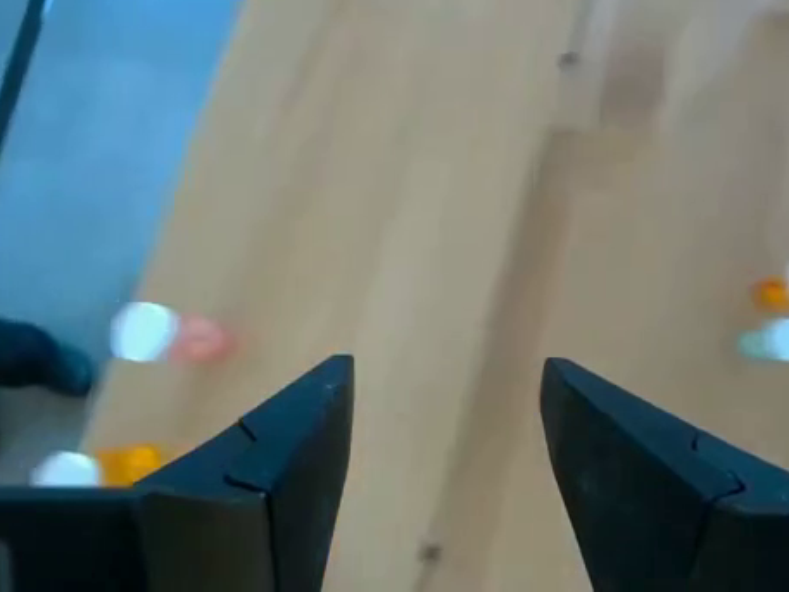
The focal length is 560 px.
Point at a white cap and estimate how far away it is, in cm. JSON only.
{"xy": [147, 323], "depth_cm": 24.7}
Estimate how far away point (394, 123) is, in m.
0.309
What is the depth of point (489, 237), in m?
0.291
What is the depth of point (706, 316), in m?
0.405
